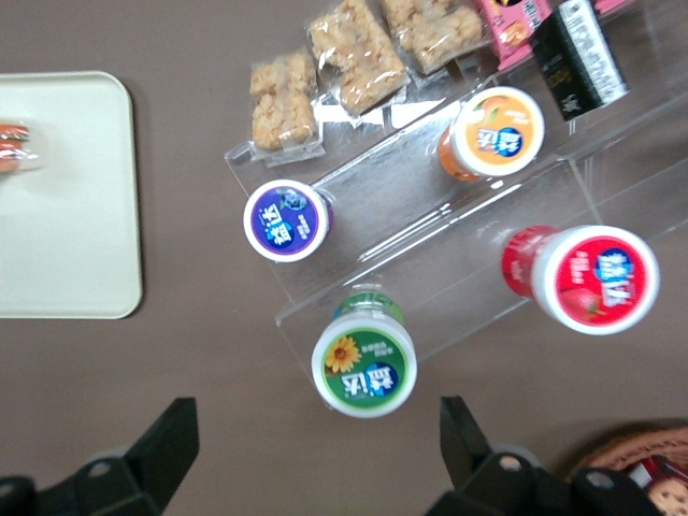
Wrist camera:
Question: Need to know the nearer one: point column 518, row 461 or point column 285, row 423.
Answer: Point column 518, row 461.

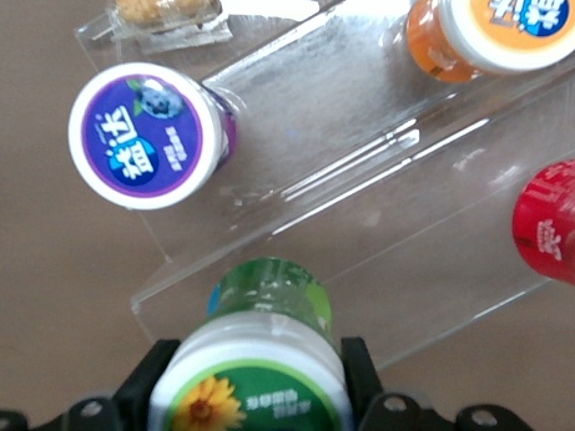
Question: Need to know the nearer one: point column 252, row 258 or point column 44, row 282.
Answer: Point column 252, row 258.

